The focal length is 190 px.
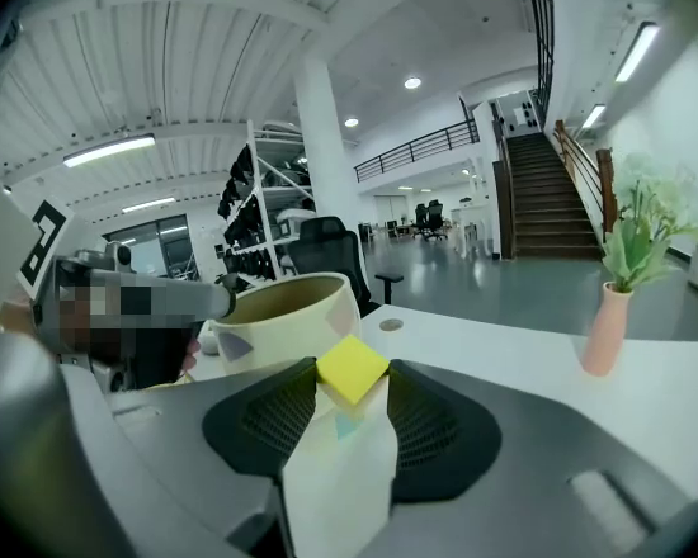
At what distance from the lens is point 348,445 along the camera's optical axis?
195 millimetres

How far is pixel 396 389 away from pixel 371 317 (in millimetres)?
435

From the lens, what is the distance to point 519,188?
2.429m

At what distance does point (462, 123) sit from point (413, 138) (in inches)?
65.86

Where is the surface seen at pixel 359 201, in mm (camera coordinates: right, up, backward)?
(376, 2787, -6513)

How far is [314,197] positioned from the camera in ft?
4.916

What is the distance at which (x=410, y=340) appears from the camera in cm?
38.1

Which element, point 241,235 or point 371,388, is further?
point 241,235

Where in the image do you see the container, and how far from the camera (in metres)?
(288, 317), 0.157 metres

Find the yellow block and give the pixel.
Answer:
[354, 368]

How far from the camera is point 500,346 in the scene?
0.924ft

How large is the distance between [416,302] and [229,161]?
4.361 meters

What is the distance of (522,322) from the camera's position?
1.007 metres

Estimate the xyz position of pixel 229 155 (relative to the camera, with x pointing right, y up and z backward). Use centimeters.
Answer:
(-236.9, 237.6, -298.4)

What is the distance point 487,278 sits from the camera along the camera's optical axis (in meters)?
1.779

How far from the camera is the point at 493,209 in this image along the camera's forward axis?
199.6 cm

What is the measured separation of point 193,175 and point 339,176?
4.066 meters

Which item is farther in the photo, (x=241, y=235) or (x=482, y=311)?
(x=241, y=235)

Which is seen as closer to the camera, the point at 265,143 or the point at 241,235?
the point at 265,143
